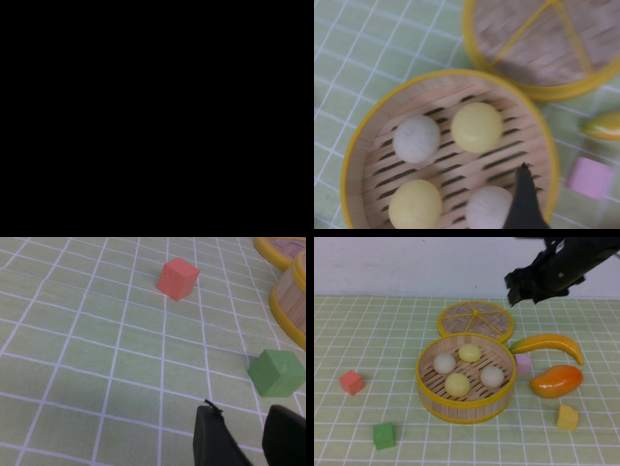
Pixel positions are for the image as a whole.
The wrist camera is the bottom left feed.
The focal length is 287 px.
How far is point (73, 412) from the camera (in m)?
0.22
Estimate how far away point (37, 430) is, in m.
0.20
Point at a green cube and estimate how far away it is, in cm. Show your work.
Location: (278, 373)
Opposite edges: (255, 388), (298, 358)
Apparent span = √((298 − 255)² + (388 − 358)²) = 52 px
True span ≈ 5.0 cm
Depth = focal length × true span / apparent span = 287 × 5.0 / 52 = 27.6 cm
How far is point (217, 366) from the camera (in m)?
0.30
